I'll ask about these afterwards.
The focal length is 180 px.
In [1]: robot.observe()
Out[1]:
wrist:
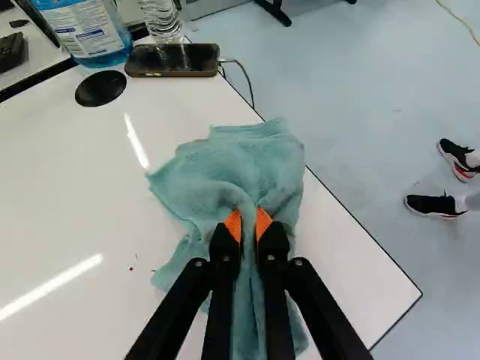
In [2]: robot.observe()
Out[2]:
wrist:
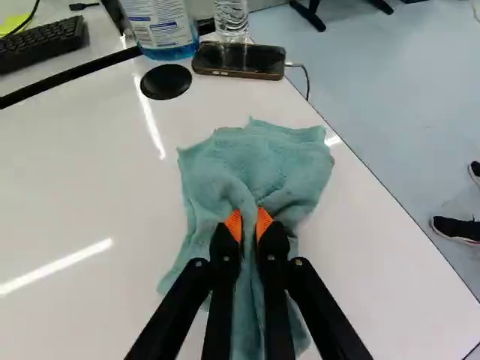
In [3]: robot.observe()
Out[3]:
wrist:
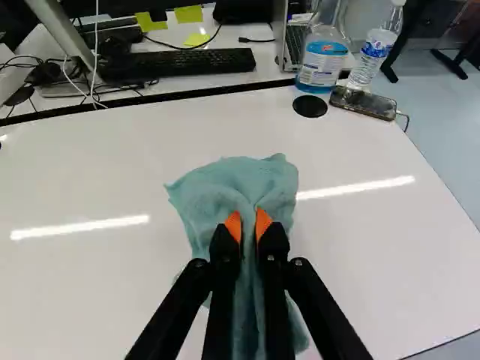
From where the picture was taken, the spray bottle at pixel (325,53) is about 408mm away.
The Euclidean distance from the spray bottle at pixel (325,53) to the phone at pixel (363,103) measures 159mm.
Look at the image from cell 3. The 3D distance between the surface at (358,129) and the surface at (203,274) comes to 473mm.
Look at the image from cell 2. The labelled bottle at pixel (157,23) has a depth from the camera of 277mm.
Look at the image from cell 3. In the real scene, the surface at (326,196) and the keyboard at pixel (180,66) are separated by 531mm, point to point.
